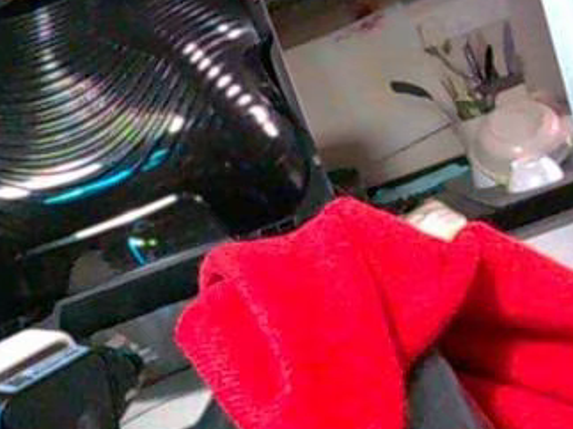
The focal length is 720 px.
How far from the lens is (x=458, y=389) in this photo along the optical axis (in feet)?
0.232

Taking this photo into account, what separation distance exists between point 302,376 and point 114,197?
2.527 feet

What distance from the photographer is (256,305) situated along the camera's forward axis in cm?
6.9

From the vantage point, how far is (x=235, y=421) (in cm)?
6.3

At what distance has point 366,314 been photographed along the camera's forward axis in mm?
71

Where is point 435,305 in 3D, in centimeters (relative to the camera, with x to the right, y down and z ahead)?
(1.7, 1.0, 8.1)

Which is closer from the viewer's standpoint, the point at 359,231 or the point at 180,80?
the point at 359,231

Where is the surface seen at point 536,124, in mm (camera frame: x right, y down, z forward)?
(416, -148, 1216)

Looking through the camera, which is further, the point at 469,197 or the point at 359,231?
the point at 469,197

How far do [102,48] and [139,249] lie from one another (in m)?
0.231

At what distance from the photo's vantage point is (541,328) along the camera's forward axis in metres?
0.090

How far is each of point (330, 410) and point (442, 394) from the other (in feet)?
0.044

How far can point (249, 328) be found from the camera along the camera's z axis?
0.221ft

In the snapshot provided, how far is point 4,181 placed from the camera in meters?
0.804

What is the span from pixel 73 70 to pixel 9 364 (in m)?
0.647

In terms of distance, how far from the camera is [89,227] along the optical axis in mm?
821

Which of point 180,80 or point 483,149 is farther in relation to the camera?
point 483,149

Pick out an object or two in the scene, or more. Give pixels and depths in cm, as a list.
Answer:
- red cloth (357, 323): 7.0 cm
